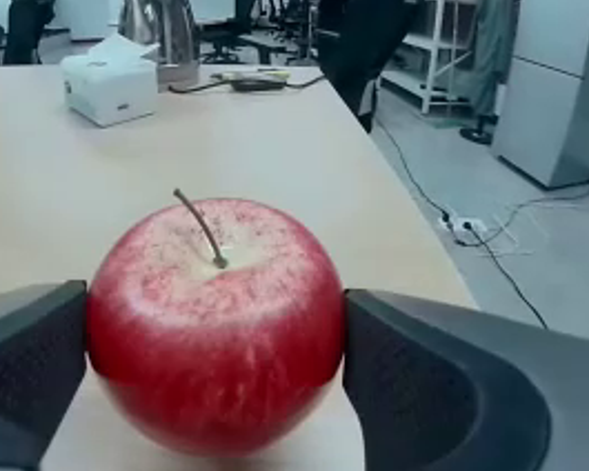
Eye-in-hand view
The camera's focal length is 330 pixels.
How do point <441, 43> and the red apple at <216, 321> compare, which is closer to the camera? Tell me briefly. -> Closer: the red apple at <216, 321>
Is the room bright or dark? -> Bright
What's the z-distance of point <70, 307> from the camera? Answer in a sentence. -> The camera is 7.9 centimeters from point <70, 307>.
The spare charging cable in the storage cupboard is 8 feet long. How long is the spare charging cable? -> The spare charging cable is 8 feet long.
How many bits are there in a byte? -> Eight bits
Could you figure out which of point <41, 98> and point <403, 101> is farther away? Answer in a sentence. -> I think point <403, 101>.
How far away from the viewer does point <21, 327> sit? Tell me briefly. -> Roughly 6.1 centimeters.
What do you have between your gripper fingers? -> I'm holding a red apple.
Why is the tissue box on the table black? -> It's not black; it's white.
